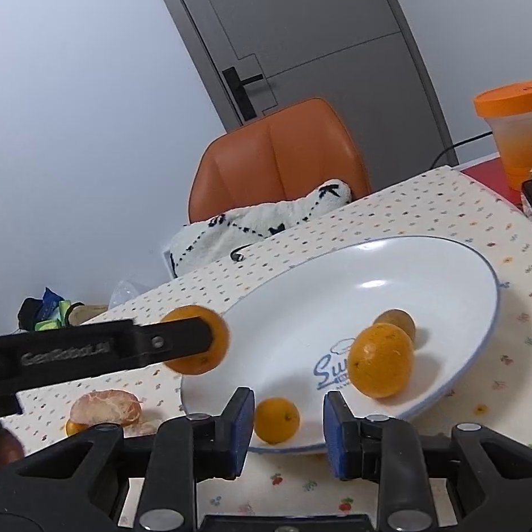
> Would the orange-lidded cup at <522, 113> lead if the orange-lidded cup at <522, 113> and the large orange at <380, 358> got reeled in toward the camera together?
no
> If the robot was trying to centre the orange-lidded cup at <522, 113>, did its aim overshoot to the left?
yes
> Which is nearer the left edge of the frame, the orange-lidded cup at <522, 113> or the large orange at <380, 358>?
the large orange
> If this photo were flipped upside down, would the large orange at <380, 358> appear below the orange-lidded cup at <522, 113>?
no
